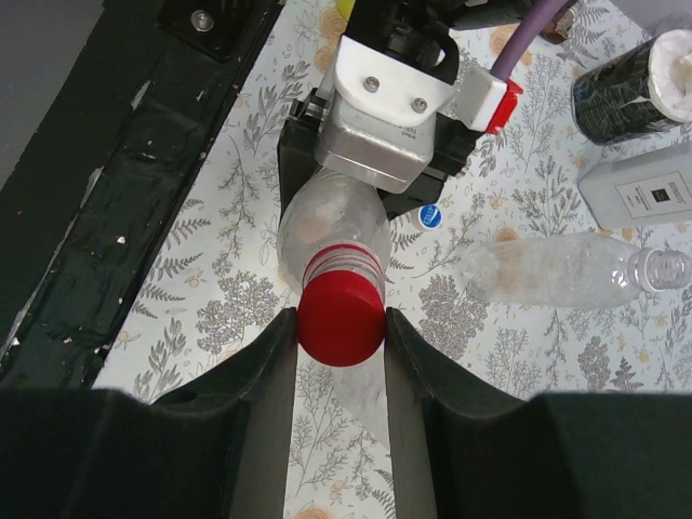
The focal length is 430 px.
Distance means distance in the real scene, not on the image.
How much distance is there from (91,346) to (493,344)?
0.405 metres

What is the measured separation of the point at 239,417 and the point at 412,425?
37 millimetres

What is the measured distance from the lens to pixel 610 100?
485 mm

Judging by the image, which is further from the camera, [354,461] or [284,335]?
[354,461]

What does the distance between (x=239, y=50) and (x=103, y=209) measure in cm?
19.5

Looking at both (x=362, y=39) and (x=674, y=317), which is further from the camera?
(x=674, y=317)

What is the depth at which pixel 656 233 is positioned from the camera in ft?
1.896

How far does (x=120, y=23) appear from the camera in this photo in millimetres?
370

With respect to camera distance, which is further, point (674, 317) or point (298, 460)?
point (674, 317)

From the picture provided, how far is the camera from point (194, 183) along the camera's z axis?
1.265 ft

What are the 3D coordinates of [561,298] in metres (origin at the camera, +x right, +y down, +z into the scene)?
(0.180, 0.029, 0.354)

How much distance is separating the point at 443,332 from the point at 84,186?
372 mm

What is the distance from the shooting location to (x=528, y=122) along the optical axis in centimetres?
51.2

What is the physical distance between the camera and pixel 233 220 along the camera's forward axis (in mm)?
395

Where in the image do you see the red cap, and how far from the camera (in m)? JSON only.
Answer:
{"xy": [343, 318], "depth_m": 0.142}

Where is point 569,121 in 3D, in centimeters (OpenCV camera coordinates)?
(28.2, -18.1, 53.3)

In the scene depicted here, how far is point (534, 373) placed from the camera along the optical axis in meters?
0.501

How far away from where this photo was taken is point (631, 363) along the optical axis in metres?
0.554

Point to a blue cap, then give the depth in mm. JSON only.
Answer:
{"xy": [431, 214], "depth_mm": 446}
